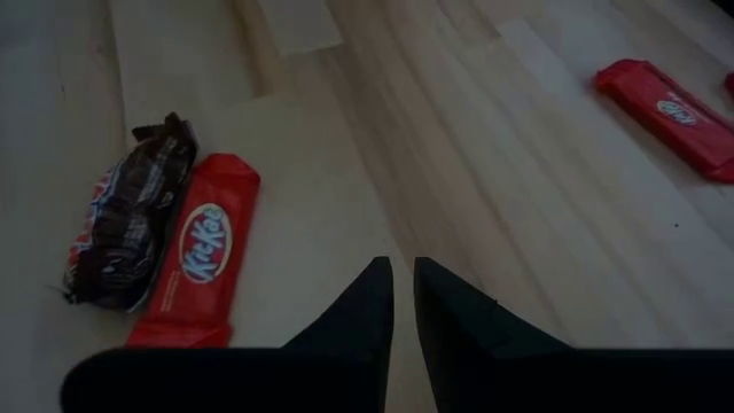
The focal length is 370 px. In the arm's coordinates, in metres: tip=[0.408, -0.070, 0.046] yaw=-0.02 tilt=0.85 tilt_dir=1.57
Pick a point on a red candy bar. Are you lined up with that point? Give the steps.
Red candy bar: pixel (681, 121)
Going straight down, the gripper lands at: (397, 315)
Error right in the picture ≈ 0.153 m
Error up in the picture ≈ 0.099 m
Picture right, in the arm's axes = (cos(yaw), sin(yaw)) = (cos(-0.02), sin(-0.02)) = (1.000, -0.020)
Picture up, in the arm's axes = (-sin(yaw), cos(yaw)) = (0.020, 1.000)
Move = error right * picture right + error up * picture up = 0.153 * (1.000, -0.020) + 0.099 * (0.020, 1.000) = (0.155, 0.096) m
Goal = tip + move = (0.408, -0.070) + (0.155, 0.096) = (0.563, 0.026) m
Distance to move = sqrt(0.155^2 + 0.096^2) = 0.182 m
Lined up (within 0.02 m)? 0.182 >= 0.02, so no
